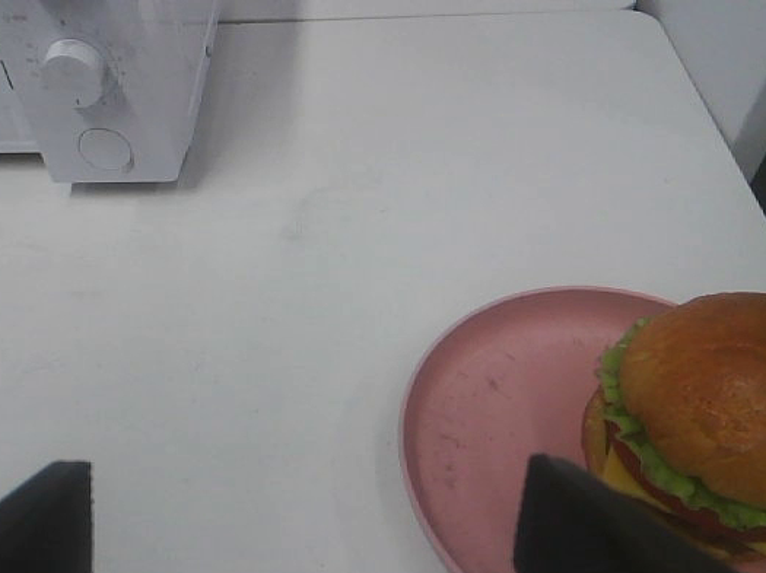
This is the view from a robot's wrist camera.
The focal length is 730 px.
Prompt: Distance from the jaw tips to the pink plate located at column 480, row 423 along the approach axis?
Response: 0.238 m

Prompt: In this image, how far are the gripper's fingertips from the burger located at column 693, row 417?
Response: 0.204 m

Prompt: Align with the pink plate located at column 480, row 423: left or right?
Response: right

